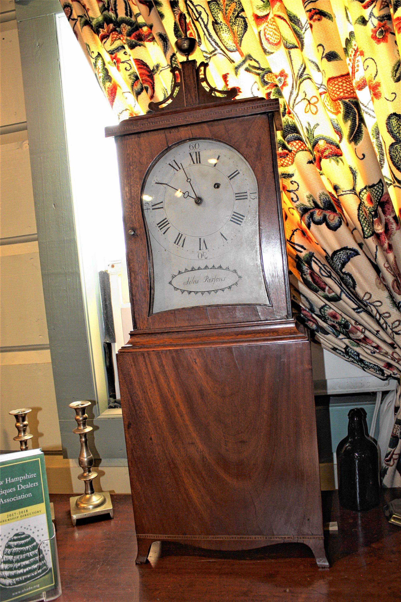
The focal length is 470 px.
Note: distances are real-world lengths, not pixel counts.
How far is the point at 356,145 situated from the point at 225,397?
2.03ft

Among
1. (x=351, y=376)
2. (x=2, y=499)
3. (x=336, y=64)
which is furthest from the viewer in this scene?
(x=351, y=376)

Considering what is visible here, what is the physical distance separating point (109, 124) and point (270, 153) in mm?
732

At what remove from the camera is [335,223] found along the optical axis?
1045 mm

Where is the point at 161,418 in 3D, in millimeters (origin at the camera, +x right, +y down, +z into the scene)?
(-74, 222, 889)

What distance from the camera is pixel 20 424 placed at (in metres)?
1.08

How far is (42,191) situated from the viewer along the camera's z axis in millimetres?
1303

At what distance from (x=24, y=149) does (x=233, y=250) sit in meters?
0.82

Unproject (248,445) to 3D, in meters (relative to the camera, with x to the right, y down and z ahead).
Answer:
(0.09, 0.26, 0.85)

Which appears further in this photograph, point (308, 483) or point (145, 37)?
point (145, 37)

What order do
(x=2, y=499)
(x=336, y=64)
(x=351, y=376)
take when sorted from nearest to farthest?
1. (x=2, y=499)
2. (x=336, y=64)
3. (x=351, y=376)

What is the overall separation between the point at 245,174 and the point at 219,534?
0.67 metres

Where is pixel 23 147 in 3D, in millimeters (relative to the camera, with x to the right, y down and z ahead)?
(-511, -444, 1354)

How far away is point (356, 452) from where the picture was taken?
103 centimetres

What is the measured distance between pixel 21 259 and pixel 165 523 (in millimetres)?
860

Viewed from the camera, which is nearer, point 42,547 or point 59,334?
point 42,547

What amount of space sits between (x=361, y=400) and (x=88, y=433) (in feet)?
2.50

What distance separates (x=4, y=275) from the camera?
4.58 feet

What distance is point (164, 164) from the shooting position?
91cm

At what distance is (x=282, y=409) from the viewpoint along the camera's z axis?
843 mm

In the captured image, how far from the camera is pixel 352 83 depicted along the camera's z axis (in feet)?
3.39

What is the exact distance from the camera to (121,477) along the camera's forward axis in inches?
51.6

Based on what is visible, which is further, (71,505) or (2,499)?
(71,505)
